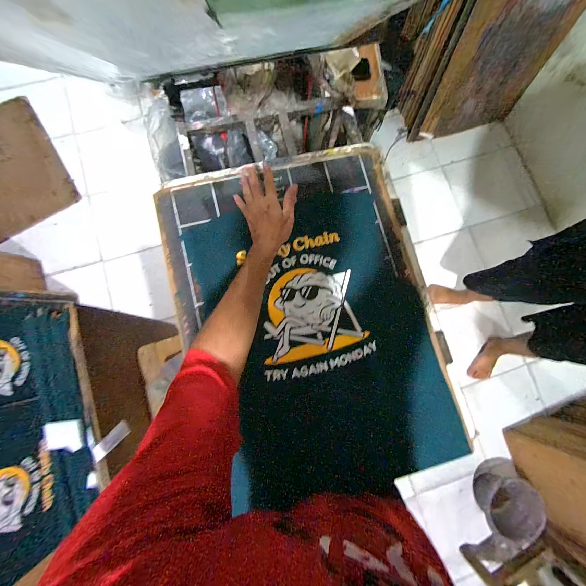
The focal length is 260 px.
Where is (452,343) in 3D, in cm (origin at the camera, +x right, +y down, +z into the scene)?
(85.6, 27.3, 138.1)

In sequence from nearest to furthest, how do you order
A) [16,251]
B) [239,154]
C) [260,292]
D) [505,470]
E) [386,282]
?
[260,292] < [386,282] < [239,154] < [505,470] < [16,251]

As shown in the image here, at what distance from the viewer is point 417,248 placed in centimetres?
151.5

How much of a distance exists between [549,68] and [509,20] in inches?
15.14

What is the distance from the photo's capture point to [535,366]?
1.366 meters

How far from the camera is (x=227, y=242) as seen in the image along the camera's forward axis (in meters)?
0.654

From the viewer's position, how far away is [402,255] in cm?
66.4

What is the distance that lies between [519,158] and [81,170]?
2580mm

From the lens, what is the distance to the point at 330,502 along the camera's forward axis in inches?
19.46

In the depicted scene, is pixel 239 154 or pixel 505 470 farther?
pixel 505 470

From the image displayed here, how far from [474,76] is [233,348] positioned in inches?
70.42

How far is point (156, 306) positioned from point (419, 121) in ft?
5.844

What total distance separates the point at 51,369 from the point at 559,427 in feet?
8.221

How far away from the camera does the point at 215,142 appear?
3.520 ft

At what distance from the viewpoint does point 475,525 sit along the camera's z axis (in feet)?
3.920

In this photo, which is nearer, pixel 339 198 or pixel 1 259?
pixel 339 198

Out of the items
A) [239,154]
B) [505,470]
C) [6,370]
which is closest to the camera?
[239,154]

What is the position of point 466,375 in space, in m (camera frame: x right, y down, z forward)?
(0.909, 0.430, 1.348)

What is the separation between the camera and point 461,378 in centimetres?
134.8

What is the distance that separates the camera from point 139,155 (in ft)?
5.518

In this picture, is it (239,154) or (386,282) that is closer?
(386,282)

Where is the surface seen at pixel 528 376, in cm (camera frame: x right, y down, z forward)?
(125.0, 44.1, 136.7)

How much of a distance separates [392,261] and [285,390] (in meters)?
0.416
